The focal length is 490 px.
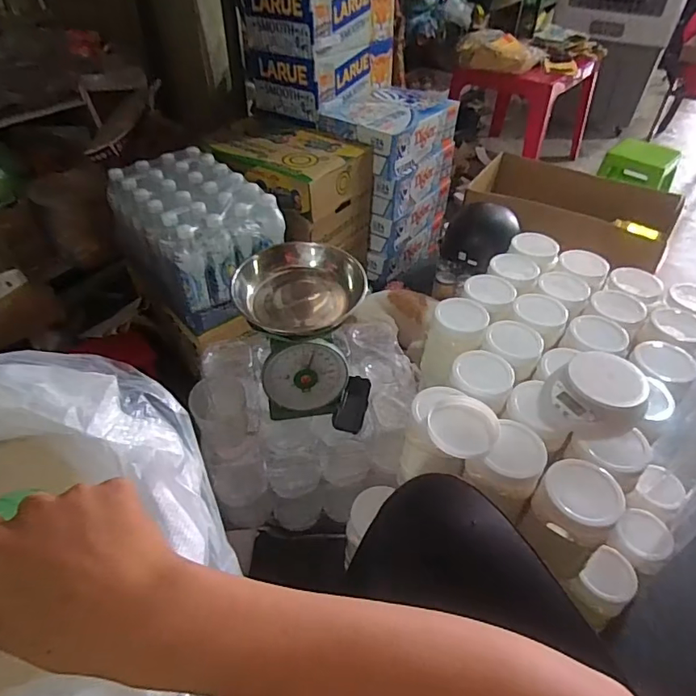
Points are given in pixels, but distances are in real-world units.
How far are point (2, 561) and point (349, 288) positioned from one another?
57.4 cm

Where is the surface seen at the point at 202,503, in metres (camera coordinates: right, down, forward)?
(-0.120, 0.127, 0.403)

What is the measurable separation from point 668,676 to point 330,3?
160.1 centimetres

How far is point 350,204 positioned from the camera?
1.316 m

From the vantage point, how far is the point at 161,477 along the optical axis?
1.249 feet

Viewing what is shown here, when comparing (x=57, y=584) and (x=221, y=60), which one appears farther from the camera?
(x=221, y=60)

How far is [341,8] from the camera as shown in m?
1.281

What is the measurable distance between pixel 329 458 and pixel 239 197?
0.593m

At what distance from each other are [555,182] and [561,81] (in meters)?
0.575

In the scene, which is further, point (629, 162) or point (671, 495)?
point (629, 162)

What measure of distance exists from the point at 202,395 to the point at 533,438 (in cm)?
51.9

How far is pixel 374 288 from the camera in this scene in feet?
5.134

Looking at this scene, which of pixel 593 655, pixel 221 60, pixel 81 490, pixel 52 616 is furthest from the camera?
pixel 221 60

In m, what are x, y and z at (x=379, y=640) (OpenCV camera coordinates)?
(0.016, 0.148, 0.249)

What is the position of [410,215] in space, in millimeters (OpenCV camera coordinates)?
(190, -402, 1495)

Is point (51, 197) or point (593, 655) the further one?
point (51, 197)

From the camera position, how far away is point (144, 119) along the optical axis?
135.2 cm

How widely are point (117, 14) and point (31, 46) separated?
46.7cm

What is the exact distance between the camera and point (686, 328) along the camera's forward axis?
82.0 cm

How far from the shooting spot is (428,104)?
145.4 centimetres

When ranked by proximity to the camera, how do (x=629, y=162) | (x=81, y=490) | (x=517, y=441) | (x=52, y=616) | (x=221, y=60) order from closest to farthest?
1. (x=52, y=616)
2. (x=81, y=490)
3. (x=517, y=441)
4. (x=221, y=60)
5. (x=629, y=162)

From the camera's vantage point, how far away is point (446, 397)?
2.253 ft

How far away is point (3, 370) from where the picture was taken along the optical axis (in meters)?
0.385
